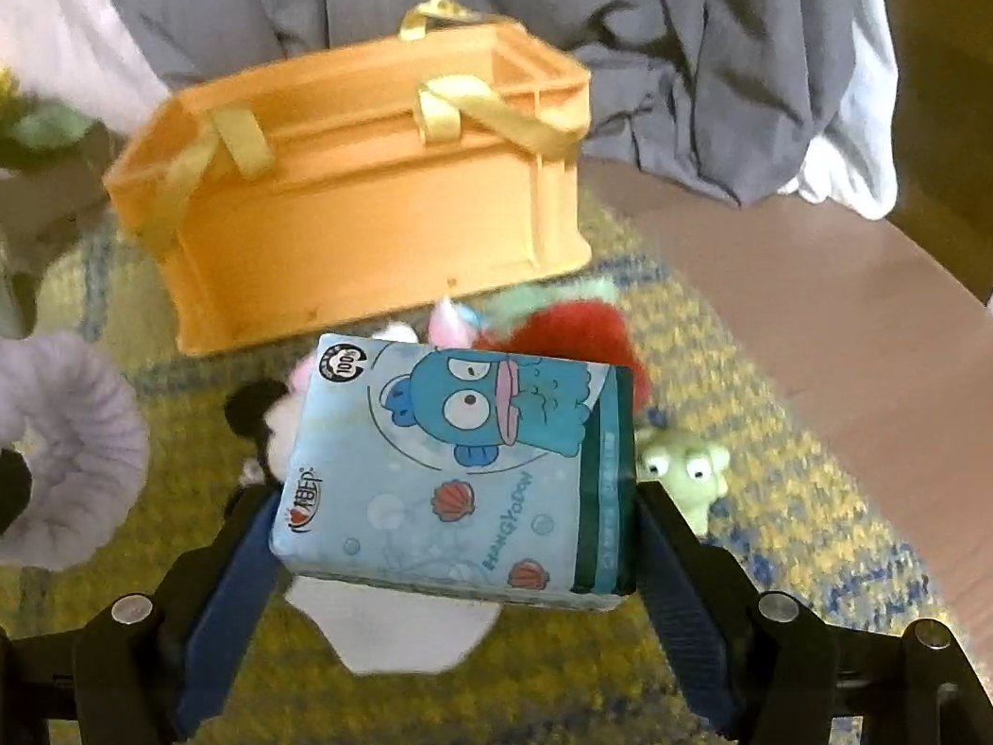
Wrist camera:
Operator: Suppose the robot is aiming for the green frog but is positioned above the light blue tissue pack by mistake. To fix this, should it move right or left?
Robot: right
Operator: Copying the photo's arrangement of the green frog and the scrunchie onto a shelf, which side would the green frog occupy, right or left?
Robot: right
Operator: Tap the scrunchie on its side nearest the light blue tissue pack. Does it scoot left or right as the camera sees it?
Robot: left
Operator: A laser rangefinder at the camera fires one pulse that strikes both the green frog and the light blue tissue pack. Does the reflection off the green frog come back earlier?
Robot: no
